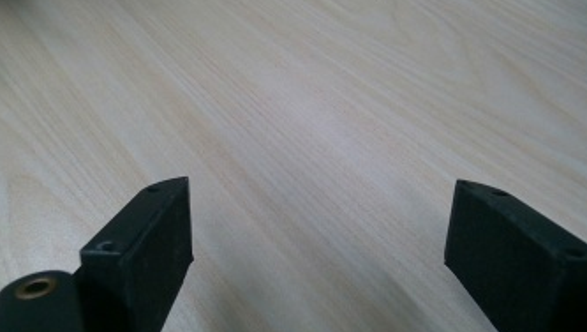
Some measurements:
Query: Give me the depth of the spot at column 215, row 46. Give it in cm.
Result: Approximately 17.3 cm.
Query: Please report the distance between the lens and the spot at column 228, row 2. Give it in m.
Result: Roughly 0.191 m.
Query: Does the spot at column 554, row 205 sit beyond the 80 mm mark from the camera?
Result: yes
